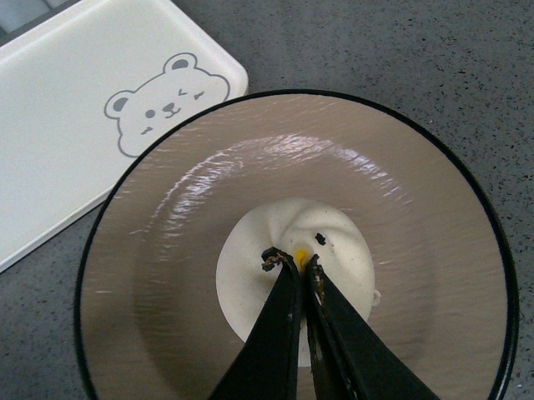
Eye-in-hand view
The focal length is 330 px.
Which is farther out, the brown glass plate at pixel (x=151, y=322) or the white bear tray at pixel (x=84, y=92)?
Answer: The white bear tray, by depth.
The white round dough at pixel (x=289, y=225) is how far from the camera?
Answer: The white round dough at pixel (x=289, y=225) sits about 4.2 in away.
